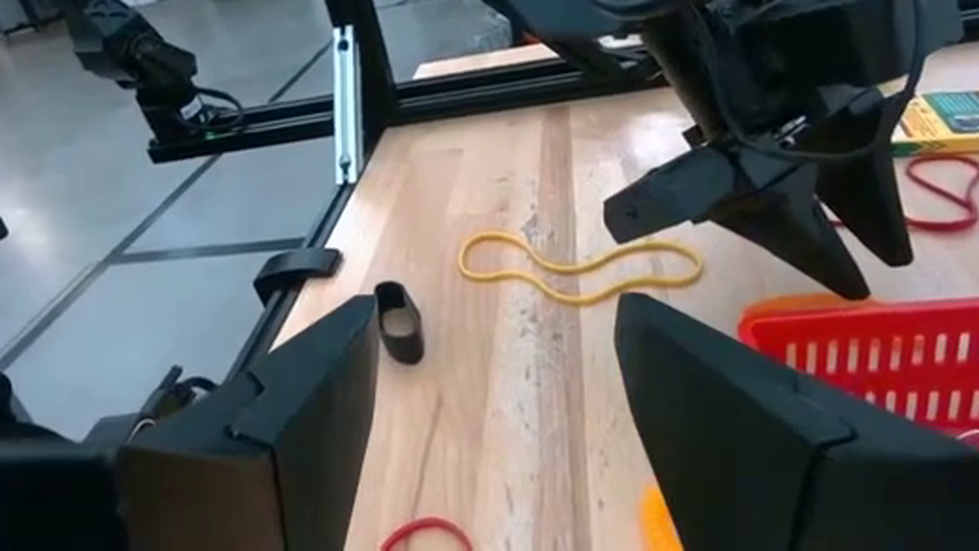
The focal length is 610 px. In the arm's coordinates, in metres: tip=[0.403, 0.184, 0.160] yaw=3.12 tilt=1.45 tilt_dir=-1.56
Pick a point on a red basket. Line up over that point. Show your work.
Red basket: at (934, 359)
Spot straight below the gripper: below the image
Offset right in the image ~ 0.145 m
Offset up in the image ~ 0.085 m
Image right, in the arm's axes = (cos(yaw), sin(yaw)) = (cos(3.12), sin(3.12)) = (-1.000, 0.022)
Image up, in the arm's axes = (-sin(yaw), cos(yaw)) = (-0.022, -1.000)
Move = offset right * image right + offset up * image up = 0.145 * (-1.000, 0.022) + 0.085 * (-0.022, -1.000) = (-0.147, -0.082) m
New position = tip + move = (0.403, 0.184) + (-0.147, -0.082) = (0.256, 0.102) m
Distance to move = sqrt((-0.147)**2 + (-0.082)**2) = 0.168 m
Lined up to begin with (within 0.02 m)? 0.168 >= 0.02, so no
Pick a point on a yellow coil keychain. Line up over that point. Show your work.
Yellow coil keychain: at (683, 250)
Spot straight below the gripper: below the image
Offset right in the image ~ 0.099 m
Offset up in the image ~ 0.221 m
Image right, in the arm's axes = (cos(yaw), sin(yaw)) = (cos(3.12), sin(3.12)) = (-1.000, 0.022)
Image up, in the arm's axes = (-sin(yaw), cos(yaw)) = (-0.022, -1.000)
Move = offset right * image right + offset up * image up = 0.099 * (-1.000, 0.022) + 0.221 * (-0.022, -1.000) = (-0.104, -0.219) m
New position = tip + move = (0.403, 0.184) + (-0.104, -0.219) = (0.299, -0.035) m
Distance to move = sqrt((-0.104)**2 + (-0.219)**2) = 0.242 m
Lined up to begin with (within 0.02 m)? 0.242 >= 0.02, so no
